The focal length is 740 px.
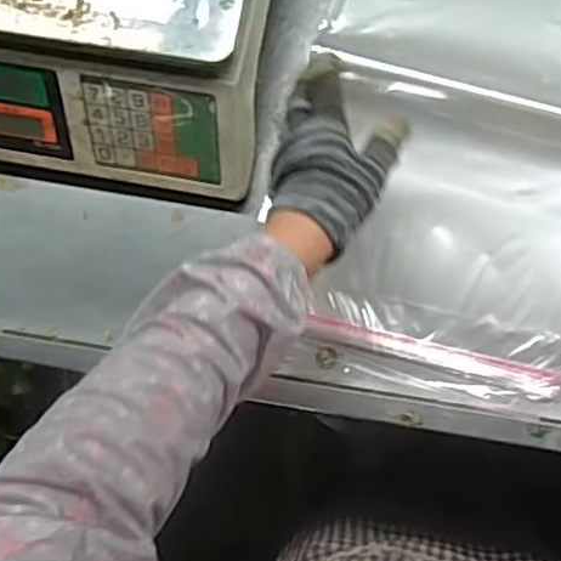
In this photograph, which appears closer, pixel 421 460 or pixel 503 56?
pixel 503 56

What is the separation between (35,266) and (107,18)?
0.692 feet

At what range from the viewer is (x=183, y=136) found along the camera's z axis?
559 millimetres

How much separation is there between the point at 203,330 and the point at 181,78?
0.208 m

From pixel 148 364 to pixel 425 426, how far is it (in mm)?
235

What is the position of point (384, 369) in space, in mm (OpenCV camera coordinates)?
(81, 69, 563)

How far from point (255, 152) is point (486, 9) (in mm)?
214

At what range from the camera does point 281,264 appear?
42.5cm

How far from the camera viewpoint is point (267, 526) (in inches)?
49.39

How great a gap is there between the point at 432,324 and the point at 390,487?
822 mm

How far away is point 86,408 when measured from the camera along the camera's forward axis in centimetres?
38.2

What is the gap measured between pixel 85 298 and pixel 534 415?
0.364 metres

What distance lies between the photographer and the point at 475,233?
56.1 cm

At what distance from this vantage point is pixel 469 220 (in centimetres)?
56.1

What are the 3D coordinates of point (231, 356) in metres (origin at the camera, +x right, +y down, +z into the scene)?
(-0.026, 0.042, 0.412)

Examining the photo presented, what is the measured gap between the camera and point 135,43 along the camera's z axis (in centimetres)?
51.3

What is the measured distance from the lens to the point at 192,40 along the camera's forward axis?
0.507 metres

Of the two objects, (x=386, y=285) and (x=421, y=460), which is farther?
(x=421, y=460)

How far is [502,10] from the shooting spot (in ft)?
1.874

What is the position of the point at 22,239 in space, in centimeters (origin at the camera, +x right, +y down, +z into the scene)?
(-20.7, -3.3, 62.1)
